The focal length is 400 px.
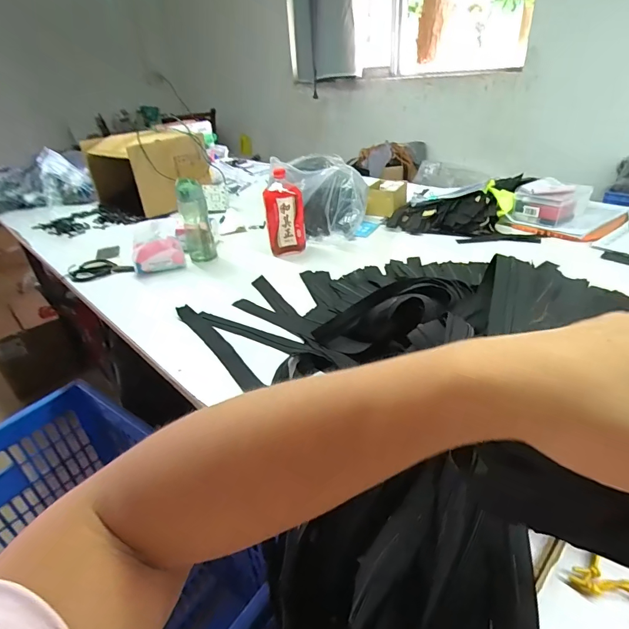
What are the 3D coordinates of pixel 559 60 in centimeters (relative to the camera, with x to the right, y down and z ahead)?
(131.8, -136.6, 217.0)

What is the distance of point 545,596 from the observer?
1.175ft

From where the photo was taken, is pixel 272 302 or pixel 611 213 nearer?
pixel 272 302

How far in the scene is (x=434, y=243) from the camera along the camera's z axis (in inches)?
41.80

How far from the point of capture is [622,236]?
1.002 m

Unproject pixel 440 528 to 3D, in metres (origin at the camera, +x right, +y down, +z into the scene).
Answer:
(0.110, 0.188, 0.353)

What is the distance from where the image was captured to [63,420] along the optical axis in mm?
1102

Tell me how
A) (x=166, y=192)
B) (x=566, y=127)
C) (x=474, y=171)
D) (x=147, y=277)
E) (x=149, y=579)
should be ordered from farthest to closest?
(x=474, y=171) > (x=566, y=127) > (x=166, y=192) > (x=147, y=277) > (x=149, y=579)

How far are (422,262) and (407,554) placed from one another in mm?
736

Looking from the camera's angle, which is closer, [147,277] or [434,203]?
[147,277]

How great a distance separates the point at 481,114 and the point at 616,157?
2.601 ft

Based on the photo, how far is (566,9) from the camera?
2.026 m

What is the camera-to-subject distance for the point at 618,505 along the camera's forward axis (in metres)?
0.173

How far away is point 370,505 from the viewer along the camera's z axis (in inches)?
15.83

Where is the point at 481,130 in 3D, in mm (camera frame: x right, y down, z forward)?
(1041, -1151, 2517)

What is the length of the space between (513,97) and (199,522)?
281.5cm

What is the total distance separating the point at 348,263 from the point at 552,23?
2072mm

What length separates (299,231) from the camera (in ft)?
3.451

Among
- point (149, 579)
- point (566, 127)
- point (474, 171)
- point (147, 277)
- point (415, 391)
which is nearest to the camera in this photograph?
point (415, 391)

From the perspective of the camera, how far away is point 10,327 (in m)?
2.020

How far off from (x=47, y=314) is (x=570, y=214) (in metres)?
2.178

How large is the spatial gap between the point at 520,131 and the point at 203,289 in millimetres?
2261

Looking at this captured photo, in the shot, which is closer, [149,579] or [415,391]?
[415,391]
